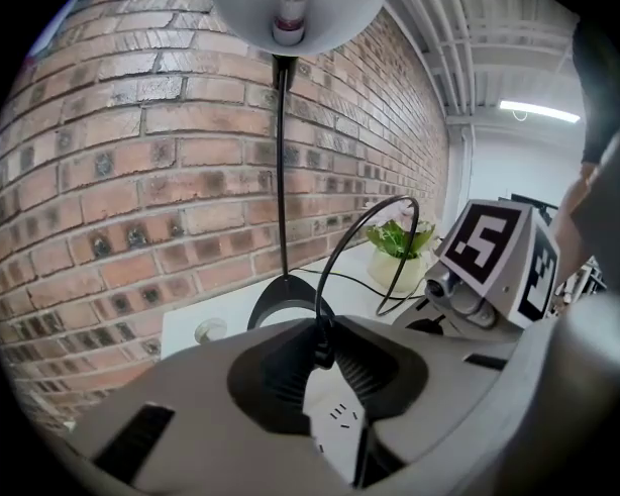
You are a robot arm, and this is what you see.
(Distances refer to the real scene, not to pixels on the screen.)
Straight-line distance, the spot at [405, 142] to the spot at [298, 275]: 35.0 in.
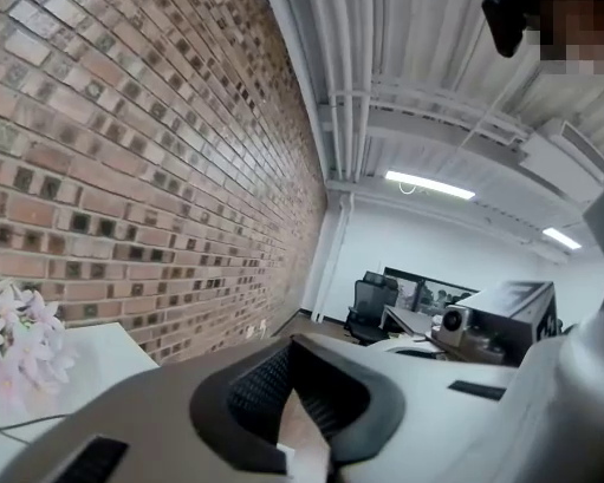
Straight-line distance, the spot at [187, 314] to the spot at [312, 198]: 78.4 in.
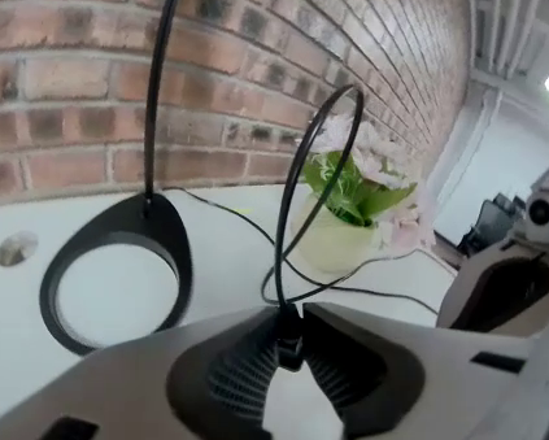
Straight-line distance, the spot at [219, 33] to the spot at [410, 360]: 13.8 in.
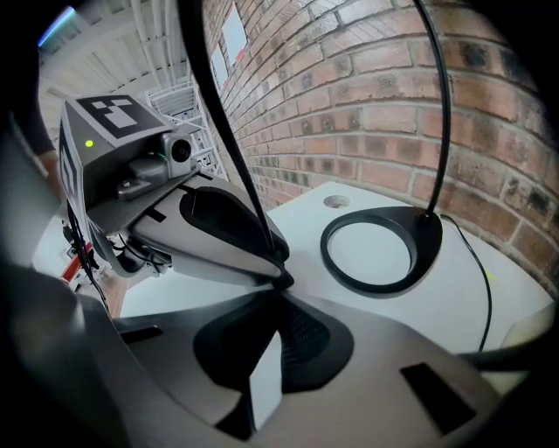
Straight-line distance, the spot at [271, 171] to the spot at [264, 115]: 10.2 in.
